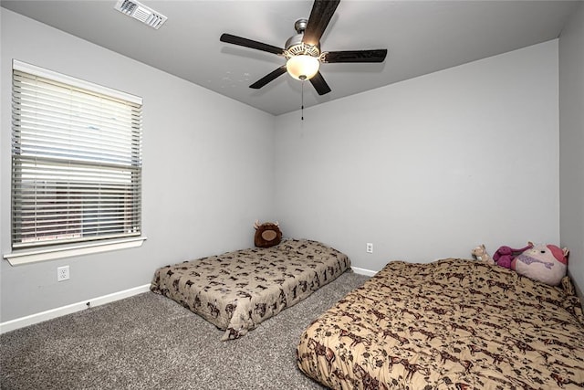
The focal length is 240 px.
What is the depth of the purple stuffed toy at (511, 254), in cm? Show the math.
Edge pixels: (530, 242), (506, 268)
True size: about 33.1 cm
Size in the image = sqrt((530 - 506)^2 + (268 - 242)^2) = 35 px
Distance from the camera = focal length * true size / size in the image = 240 * 33.1 / 35 = 227.0 cm
